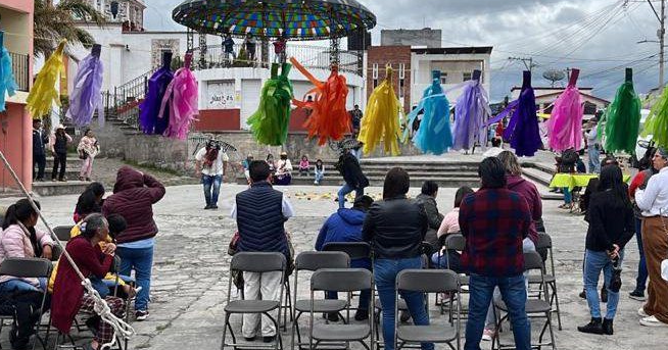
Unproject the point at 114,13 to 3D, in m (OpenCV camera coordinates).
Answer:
(-16.48, -12.14, 51.68)

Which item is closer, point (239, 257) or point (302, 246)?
point (239, 257)

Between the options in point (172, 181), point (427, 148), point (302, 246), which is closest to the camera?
point (427, 148)

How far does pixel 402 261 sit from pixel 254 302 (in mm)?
1373

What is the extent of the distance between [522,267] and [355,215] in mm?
1857

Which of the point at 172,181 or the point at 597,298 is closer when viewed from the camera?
the point at 597,298

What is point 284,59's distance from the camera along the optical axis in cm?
822

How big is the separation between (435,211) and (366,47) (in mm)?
39912

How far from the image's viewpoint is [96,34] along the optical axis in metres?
44.2

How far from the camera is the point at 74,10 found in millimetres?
26081

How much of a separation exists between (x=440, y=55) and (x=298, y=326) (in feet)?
142

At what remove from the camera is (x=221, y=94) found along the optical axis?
30387 millimetres

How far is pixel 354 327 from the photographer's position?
5192 mm

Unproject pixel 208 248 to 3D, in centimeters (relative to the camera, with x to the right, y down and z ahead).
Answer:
(-206, 121, 1141)

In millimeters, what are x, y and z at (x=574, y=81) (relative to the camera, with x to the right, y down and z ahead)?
(2481, -970, 7125)

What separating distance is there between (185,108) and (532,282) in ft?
13.2

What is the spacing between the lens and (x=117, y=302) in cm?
586

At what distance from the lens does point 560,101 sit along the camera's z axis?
7.42m

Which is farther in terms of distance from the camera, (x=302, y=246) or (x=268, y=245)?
(x=302, y=246)

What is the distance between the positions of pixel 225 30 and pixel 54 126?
836 inches

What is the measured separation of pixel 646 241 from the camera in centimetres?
670

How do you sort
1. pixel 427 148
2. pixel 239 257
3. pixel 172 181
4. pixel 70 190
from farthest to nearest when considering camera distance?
pixel 172 181
pixel 70 190
pixel 427 148
pixel 239 257

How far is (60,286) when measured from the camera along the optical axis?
17.9ft
